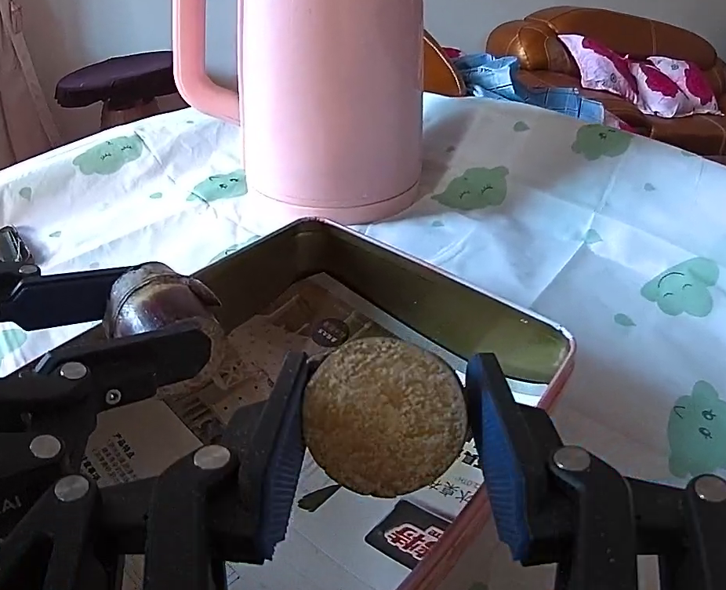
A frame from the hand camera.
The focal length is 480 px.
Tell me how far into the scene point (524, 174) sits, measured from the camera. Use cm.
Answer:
The z-distance from the camera to point (524, 174) is 35.1 cm.
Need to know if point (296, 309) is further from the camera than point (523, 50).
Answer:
No
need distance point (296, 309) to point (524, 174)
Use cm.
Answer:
Between point (296, 309) and point (524, 174), the distance is 21.3 cm.
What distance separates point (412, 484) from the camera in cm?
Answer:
Point (412, 484) lies at roughly 10.0 cm from the camera.
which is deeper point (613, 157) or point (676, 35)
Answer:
Depth comparison of point (613, 157) and point (676, 35): the farther is point (676, 35).
